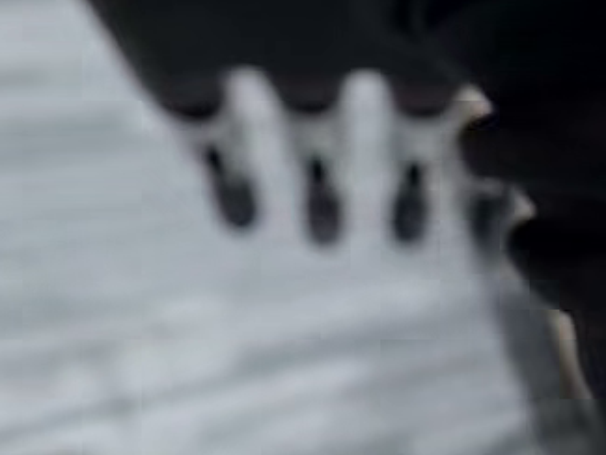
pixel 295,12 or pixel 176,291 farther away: pixel 176,291
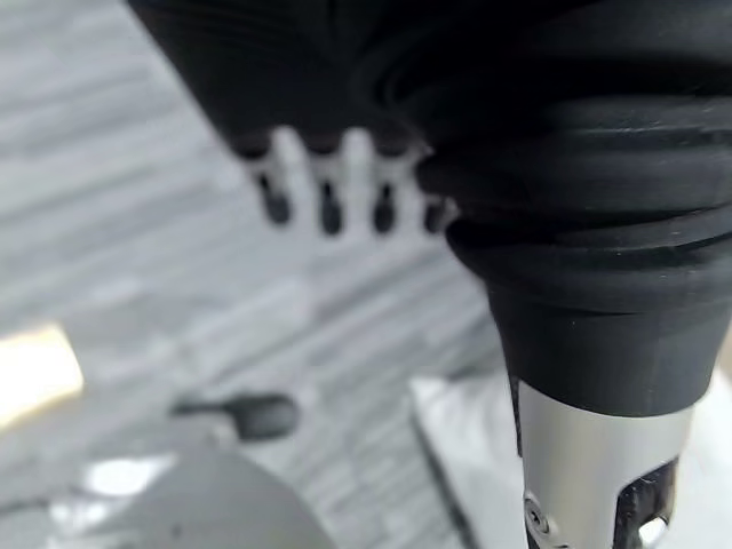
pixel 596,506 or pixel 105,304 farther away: pixel 105,304
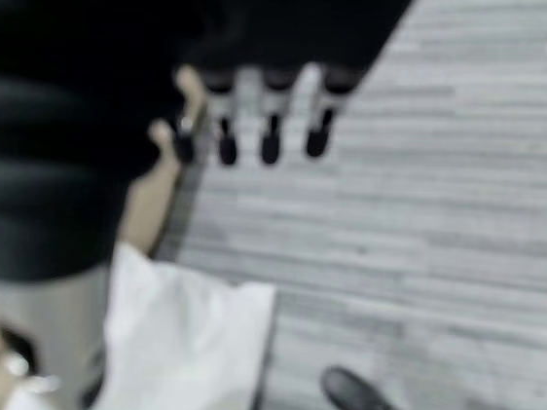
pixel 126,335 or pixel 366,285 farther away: pixel 366,285
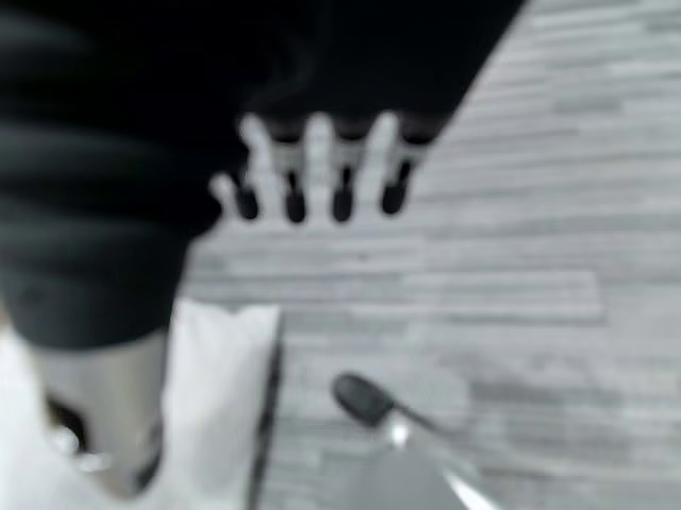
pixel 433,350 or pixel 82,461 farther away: pixel 433,350
